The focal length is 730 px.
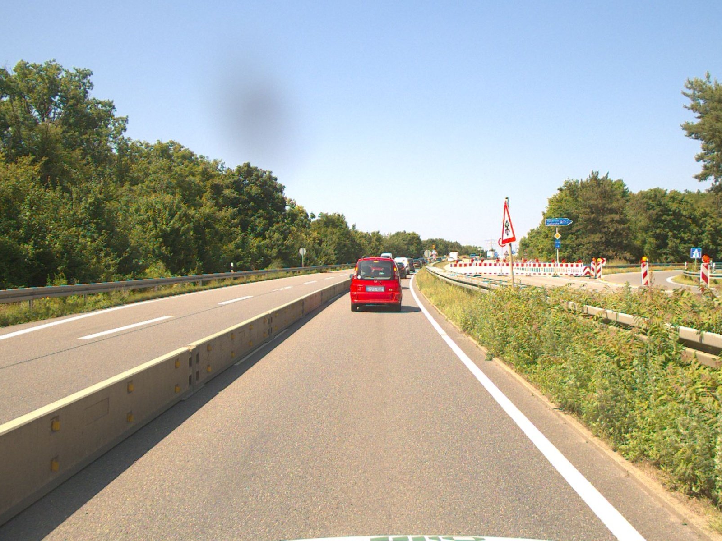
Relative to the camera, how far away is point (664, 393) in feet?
18.7

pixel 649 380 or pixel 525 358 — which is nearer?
pixel 649 380

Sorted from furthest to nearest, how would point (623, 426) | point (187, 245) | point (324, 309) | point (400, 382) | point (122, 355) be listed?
point (187, 245) > point (324, 309) > point (122, 355) > point (400, 382) > point (623, 426)

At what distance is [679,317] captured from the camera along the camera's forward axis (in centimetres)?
699

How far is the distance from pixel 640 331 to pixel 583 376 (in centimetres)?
69

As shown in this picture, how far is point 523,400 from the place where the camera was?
8088mm

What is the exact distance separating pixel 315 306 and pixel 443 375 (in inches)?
547

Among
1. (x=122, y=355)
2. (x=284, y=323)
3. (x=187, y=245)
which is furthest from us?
(x=187, y=245)

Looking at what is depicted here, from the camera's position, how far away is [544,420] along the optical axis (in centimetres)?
705

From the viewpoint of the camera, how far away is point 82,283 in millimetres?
27204

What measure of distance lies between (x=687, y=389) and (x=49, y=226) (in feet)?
81.8

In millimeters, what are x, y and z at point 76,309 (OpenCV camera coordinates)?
(-8305, 1085, 21681)

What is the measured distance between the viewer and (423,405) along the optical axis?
25.7 ft

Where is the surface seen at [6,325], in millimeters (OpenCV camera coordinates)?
(-8367, 1229, 17541)

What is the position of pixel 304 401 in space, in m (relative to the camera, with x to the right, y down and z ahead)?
(-0.61, 1.35, 7.89)

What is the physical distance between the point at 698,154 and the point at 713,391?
57487 millimetres

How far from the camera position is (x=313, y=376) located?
9793 millimetres

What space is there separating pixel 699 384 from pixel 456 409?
108 inches

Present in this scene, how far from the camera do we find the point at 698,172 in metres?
57.1

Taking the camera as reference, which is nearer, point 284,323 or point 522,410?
point 522,410

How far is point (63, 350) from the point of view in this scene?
1265 centimetres

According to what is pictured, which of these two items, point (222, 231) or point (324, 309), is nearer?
point (324, 309)

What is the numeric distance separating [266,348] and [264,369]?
268 centimetres
